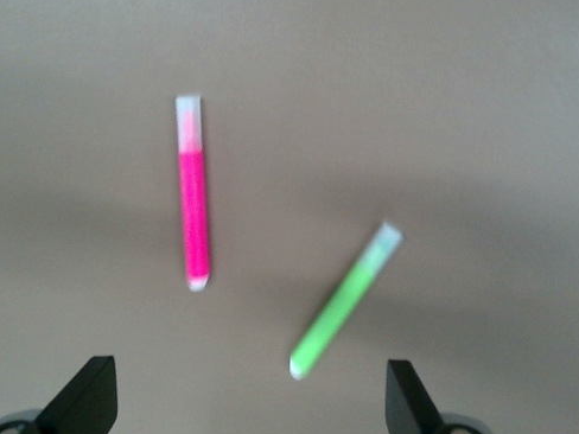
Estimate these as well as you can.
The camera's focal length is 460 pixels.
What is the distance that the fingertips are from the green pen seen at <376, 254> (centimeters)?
17.0 centimeters.
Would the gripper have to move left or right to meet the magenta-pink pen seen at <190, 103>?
Left.
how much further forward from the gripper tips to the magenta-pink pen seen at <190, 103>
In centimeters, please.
14.6 centimeters.
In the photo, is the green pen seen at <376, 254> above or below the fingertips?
Above.
